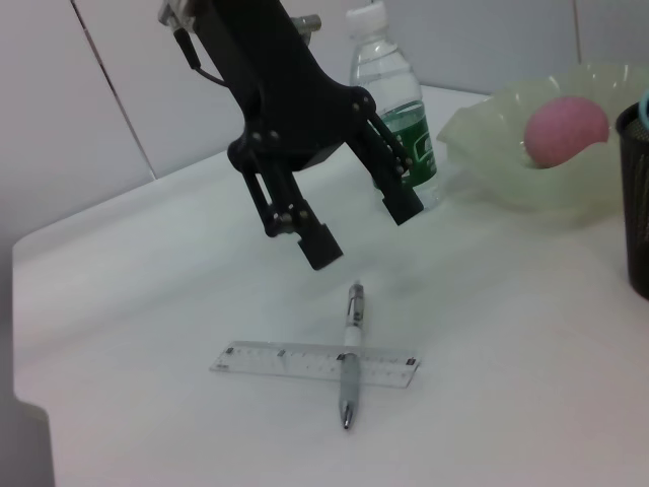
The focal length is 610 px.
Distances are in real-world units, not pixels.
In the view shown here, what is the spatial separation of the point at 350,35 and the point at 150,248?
315 millimetres

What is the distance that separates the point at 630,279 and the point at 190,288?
355mm

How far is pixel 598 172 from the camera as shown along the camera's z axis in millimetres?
442

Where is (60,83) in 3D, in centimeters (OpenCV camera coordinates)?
(-34.3, -20.5, 78.7)

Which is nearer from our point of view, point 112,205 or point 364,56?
point 364,56

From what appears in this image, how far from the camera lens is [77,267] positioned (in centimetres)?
67.2

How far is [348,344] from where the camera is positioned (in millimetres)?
409

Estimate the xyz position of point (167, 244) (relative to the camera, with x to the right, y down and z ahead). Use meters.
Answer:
(-0.174, -0.001, 0.656)

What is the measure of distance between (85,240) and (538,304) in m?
0.545

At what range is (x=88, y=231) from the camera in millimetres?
761

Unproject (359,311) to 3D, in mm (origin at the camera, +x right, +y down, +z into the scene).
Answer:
(20, 47, 431)

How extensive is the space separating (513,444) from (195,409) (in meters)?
0.203

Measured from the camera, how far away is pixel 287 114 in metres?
0.333

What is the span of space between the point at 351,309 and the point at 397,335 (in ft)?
0.133

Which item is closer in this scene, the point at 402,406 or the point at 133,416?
the point at 402,406

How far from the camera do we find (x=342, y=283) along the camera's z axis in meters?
0.485

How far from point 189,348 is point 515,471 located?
262 mm

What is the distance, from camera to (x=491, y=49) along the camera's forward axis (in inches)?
29.18

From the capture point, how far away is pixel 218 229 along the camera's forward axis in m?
0.653

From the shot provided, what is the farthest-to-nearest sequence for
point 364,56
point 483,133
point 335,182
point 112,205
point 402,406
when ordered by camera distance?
point 112,205, point 335,182, point 483,133, point 364,56, point 402,406

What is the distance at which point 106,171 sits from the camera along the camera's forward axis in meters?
0.847

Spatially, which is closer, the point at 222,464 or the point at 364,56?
the point at 222,464

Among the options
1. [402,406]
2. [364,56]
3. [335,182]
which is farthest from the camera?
[335,182]
